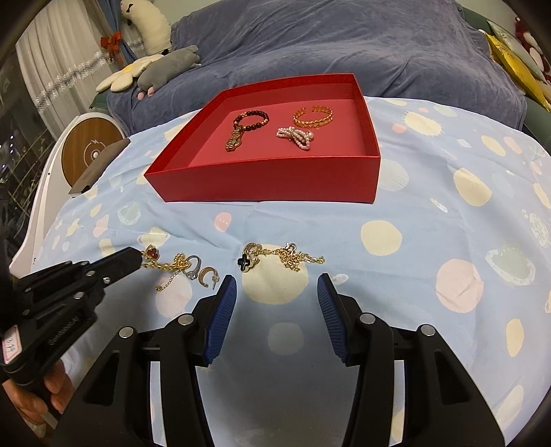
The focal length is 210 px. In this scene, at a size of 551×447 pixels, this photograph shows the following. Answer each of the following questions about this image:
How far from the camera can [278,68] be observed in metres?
0.644

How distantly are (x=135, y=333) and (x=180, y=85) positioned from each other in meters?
1.088

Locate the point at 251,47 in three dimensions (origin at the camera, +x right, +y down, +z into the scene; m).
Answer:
(-0.132, -0.966, 0.862)

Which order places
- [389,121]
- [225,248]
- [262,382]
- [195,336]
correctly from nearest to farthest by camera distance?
[195,336] < [262,382] < [225,248] < [389,121]

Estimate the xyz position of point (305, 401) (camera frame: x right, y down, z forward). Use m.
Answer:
(0.019, 0.110, 0.096)

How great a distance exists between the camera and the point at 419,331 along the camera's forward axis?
0.057 metres

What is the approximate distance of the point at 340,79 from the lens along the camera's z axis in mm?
273

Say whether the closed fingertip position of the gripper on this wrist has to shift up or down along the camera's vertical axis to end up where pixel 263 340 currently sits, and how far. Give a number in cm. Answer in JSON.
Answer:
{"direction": "down", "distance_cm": 4.2}

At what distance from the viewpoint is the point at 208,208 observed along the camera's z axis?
20.5 cm

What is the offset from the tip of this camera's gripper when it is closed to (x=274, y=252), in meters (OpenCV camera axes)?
(-0.002, -0.014, 0.036)

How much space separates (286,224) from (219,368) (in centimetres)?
12.6

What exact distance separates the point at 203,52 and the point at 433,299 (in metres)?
1.583

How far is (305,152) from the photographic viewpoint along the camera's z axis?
23.3 centimetres

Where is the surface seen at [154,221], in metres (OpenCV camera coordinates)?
(-0.142, -0.002, 0.219)

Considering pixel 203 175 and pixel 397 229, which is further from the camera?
pixel 203 175

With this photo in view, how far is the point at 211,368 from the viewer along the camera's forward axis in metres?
0.119

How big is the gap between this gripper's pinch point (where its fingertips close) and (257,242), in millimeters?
51

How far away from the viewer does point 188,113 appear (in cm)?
41.1

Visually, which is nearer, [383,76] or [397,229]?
[397,229]

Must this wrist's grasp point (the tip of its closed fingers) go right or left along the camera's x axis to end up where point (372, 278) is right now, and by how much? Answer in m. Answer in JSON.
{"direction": "right", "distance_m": 0.067}

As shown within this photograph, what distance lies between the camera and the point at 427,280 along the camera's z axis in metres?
0.122

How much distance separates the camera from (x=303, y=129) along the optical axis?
265mm

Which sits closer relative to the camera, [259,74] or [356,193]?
[356,193]

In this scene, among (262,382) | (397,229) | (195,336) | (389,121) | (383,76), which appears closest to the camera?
(195,336)

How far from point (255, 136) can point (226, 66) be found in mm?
824

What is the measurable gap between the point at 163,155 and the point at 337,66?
69.1cm

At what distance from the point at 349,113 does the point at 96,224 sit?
1.440 feet
